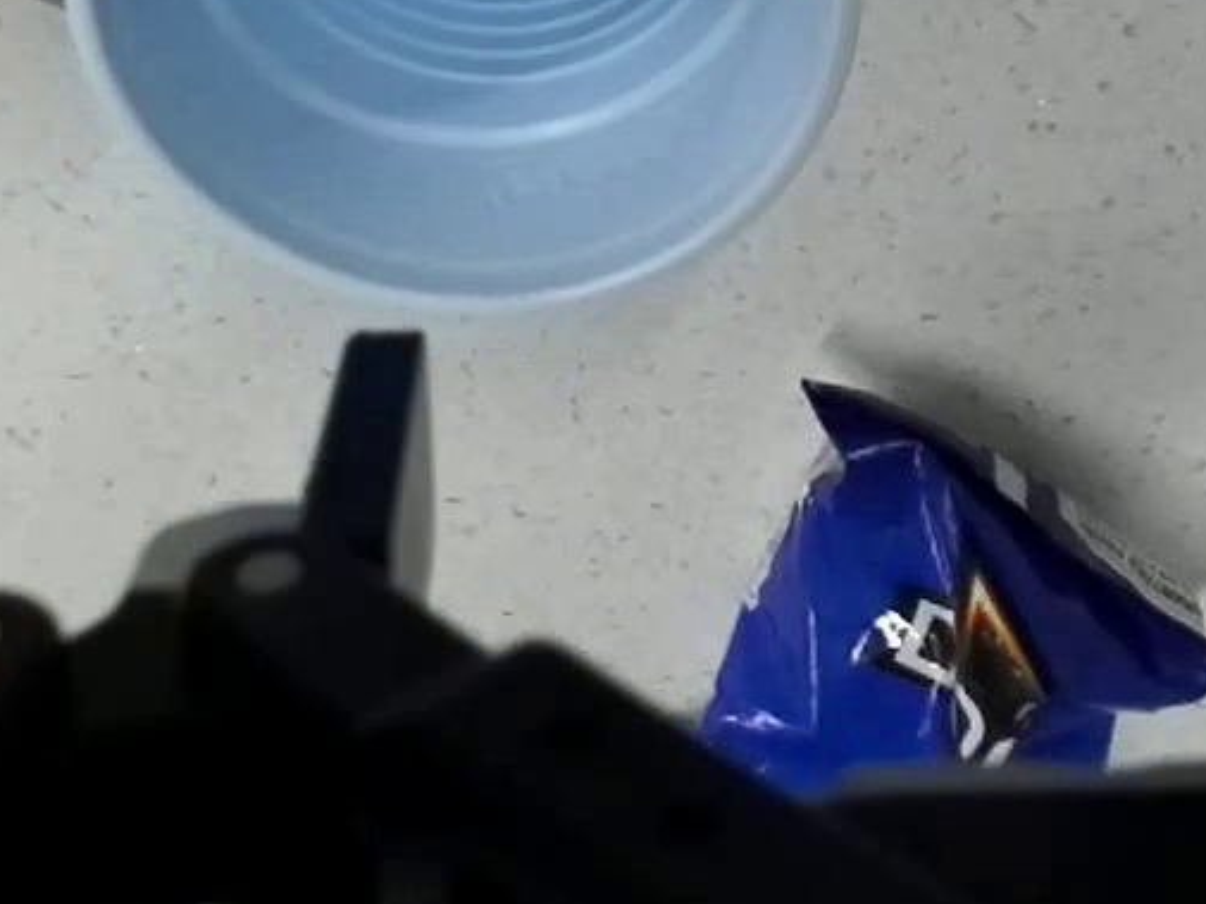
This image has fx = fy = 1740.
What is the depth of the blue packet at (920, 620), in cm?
35.7
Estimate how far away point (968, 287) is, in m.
0.370
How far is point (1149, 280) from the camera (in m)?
0.368
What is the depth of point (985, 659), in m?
0.348
